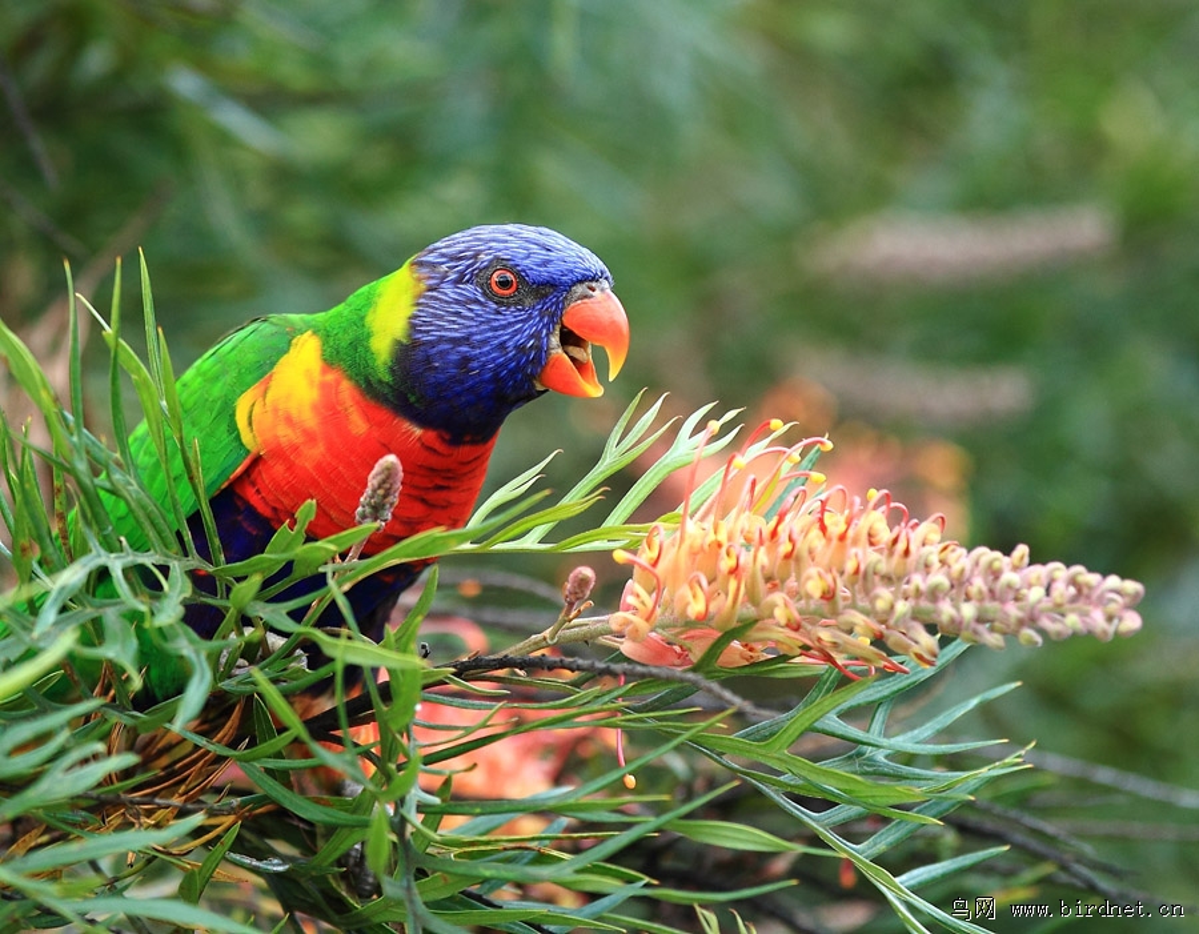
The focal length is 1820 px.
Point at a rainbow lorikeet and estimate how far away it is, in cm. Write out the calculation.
Location: (385, 400)
Edges: (133, 544), (601, 264)
Apparent size = √((601 − 133)² + (544 − 264)²) = 545 px
Actual size ≈ 14.9 cm
Distance = focal length × actual size ÷ apparent size = 1820 × 14.9 ÷ 545 = 49.8 cm
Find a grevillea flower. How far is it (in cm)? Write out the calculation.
Location: (838, 577)
Edges: (614, 557), (1138, 601)
Apparent size = √((1138 − 614)² + (601 − 557)²) = 526 px
Actual size ≈ 10.9 cm
Distance = focal length × actual size ÷ apparent size = 1820 × 10.9 ÷ 526 = 37.7 cm
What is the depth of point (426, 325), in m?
0.50
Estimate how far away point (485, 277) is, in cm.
50.5
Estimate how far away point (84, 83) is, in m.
0.65
